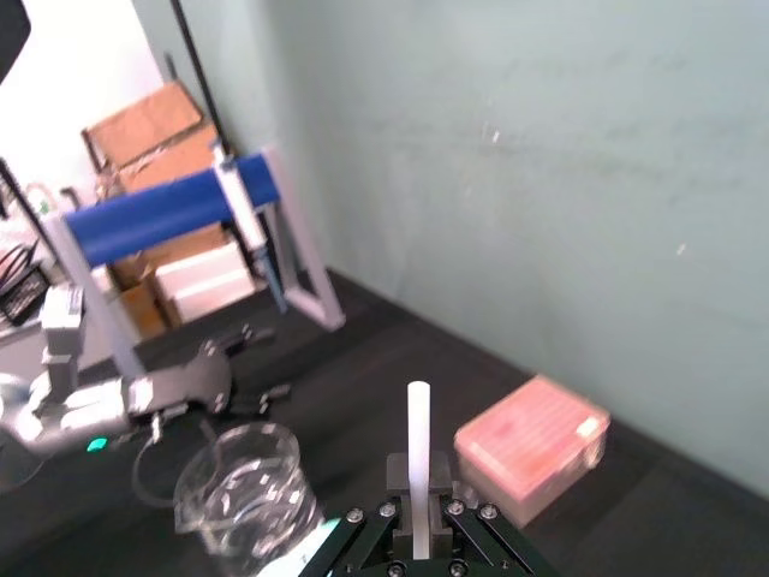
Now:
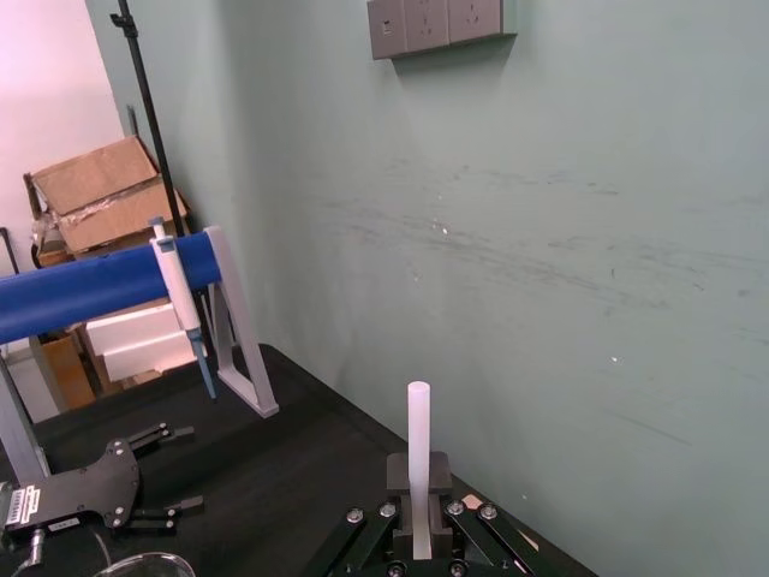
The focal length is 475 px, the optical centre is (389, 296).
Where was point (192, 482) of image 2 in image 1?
[274, 386]
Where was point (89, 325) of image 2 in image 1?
[158, 271]
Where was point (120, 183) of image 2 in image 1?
[168, 130]
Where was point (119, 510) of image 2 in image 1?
[219, 396]
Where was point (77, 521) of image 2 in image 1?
[186, 408]
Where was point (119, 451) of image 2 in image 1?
[211, 350]
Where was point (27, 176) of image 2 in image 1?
[84, 132]
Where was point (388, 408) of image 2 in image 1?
[447, 325]
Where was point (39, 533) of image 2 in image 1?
[156, 417]
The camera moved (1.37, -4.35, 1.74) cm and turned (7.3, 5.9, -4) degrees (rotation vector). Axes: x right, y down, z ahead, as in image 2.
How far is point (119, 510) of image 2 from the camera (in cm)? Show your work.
Match in image 1: (219, 396)
Lens distortion: small
Corrected for the turn = (219, 396) rotated by (-7.3, -5.9, 4) degrees = (145, 452)
Shift in y = 452 - 510 = -58 px
Pixels from centre = 452 - 296 = 156 px
Depth = (focal length · move down - pixels from centre · move ahead) / shift = (475 · (-4.35) - 156 · 1.74) / (-58) = (-2066.25 - 271.44) / (-58) = -2337.69 / (-58) = 40.3 cm
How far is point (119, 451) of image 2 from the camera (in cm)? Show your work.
Match in image 1: (211, 350)
Lens distortion: small
Corrected for the turn = (211, 350) rotated by (-7.3, -5.9, 4) degrees = (142, 401)
Shift in y = 401 - 451 = -50 px
Pixels from centre = 401 - 296 = 105 px
Depth = (focal length · move down - pixels from centre · move ahead) / shift = (475 · (-4.35) - 105 · 1.74) / (-50) = (-2066.25 - 182.7) / (-50) = -2248.95 / (-50) = 45.0 cm
